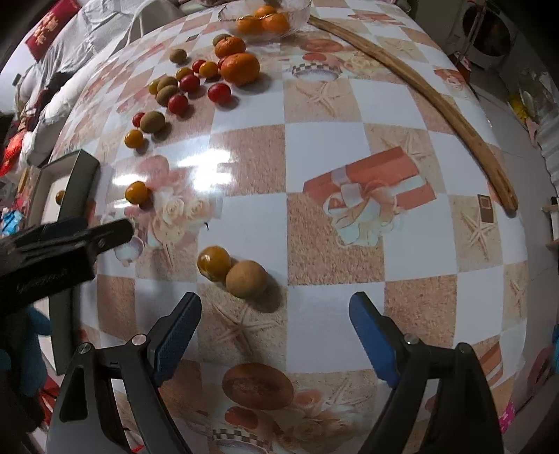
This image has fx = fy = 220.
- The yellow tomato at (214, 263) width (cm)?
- 2.2cm
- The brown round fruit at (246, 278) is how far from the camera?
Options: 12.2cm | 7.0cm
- 12.2cm
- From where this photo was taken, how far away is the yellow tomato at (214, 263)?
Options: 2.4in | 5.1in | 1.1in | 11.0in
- 5.1in
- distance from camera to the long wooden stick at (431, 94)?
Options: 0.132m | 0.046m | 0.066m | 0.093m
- 0.132m
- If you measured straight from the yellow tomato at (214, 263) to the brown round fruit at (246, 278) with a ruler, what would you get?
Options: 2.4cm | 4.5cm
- 2.4cm
